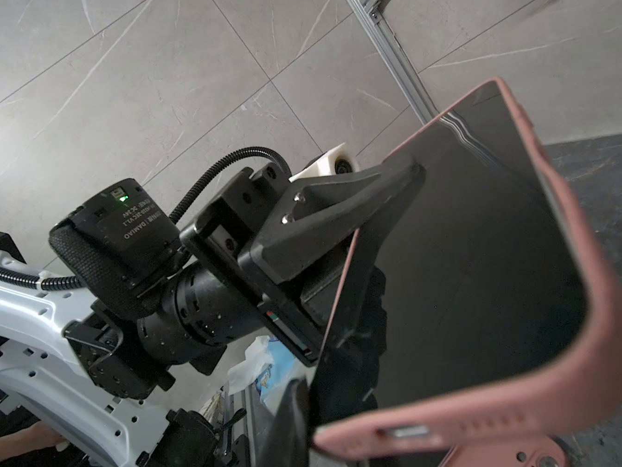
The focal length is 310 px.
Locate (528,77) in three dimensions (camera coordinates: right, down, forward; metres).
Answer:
(0.386, -0.258, 0.514)

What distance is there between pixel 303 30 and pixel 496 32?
0.406m

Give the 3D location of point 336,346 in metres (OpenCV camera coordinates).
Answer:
(0.008, 0.032, 0.097)

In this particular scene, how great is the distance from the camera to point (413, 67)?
735mm

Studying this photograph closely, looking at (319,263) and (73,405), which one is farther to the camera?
(73,405)

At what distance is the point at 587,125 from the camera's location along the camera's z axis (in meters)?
0.479

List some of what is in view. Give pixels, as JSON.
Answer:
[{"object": "pink case", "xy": [615, 349]}]

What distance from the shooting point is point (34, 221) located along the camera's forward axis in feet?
2.053

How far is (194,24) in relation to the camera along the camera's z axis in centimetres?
65.0

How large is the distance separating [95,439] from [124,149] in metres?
0.482

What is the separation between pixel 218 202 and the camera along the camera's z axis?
160 millimetres

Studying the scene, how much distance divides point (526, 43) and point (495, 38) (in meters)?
0.057

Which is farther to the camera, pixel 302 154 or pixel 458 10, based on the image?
pixel 302 154

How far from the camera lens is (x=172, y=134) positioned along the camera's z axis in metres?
0.668

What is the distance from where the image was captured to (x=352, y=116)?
0.755 meters

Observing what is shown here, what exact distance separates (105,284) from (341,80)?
0.690 meters

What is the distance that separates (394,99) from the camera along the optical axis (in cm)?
77.0

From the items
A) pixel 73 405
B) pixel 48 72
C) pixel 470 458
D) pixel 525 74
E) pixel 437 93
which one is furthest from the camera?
pixel 437 93
